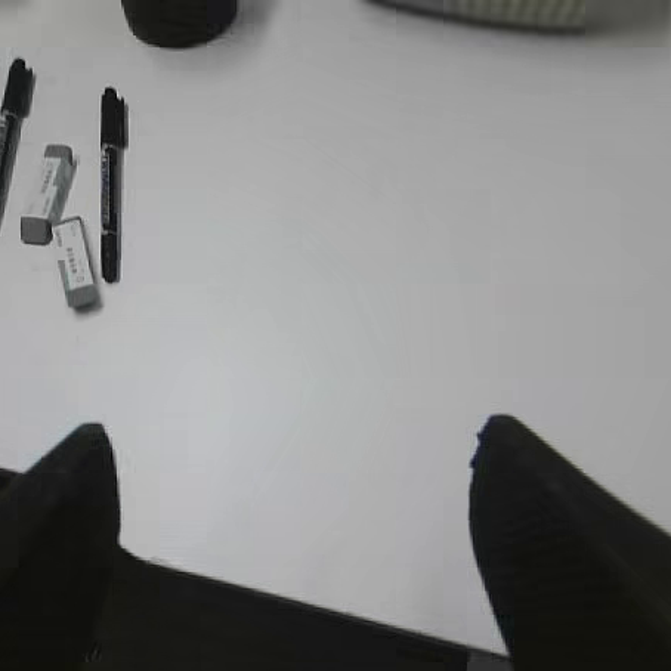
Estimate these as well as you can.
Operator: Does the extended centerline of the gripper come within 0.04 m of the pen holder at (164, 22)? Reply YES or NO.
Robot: NO
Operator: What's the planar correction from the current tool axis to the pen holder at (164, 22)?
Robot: left by 0.075 m / up by 0.058 m
